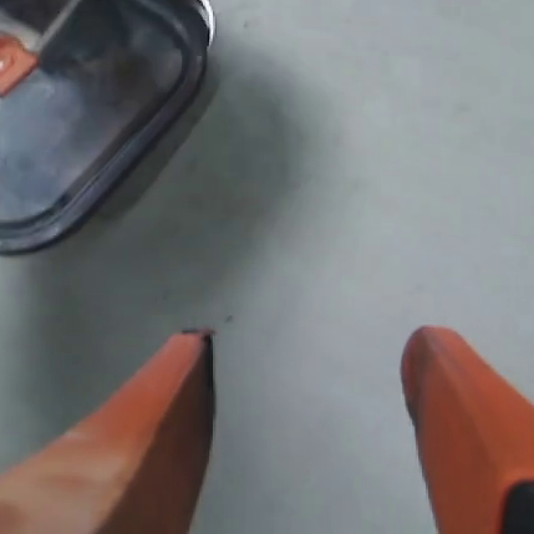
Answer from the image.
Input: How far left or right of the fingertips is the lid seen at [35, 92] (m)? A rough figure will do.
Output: Left 0.14 m.
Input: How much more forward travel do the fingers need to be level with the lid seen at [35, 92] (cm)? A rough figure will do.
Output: 22 cm.
